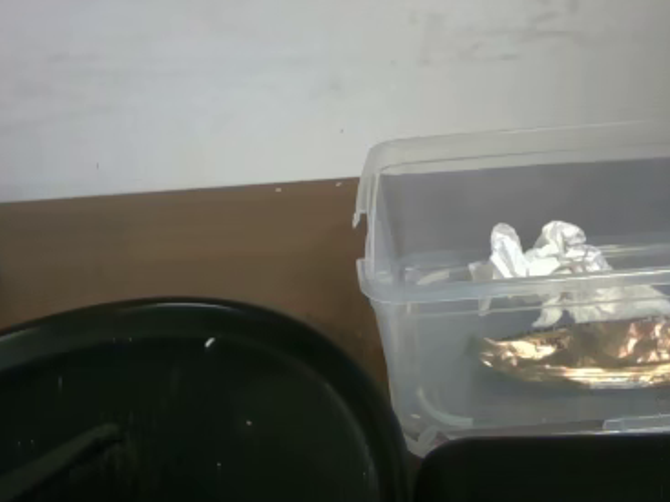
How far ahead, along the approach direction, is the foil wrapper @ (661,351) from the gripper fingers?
Close to 19.9 cm.
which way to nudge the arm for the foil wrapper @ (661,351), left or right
My answer: right.
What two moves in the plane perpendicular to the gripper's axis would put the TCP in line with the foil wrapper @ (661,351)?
The gripper should go 13.4 cm to the right and 11.9 cm down.
